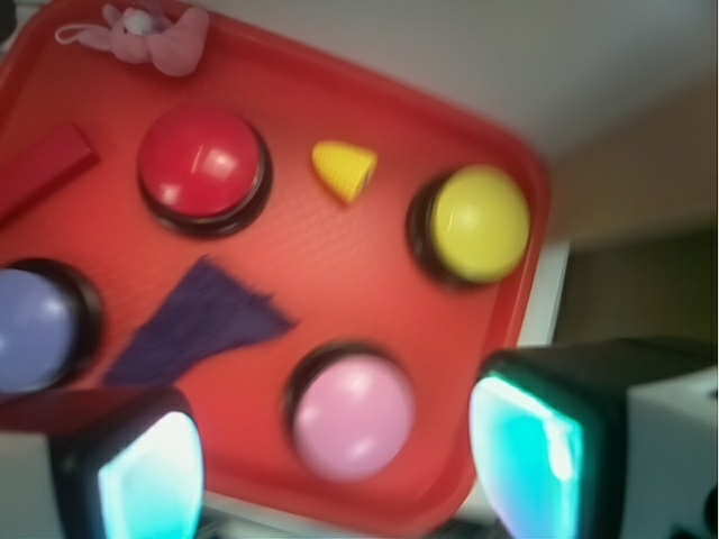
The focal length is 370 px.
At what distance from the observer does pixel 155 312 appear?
0.778 ft

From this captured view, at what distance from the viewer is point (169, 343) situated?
23.6 cm

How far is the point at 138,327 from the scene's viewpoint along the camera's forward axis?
0.23m
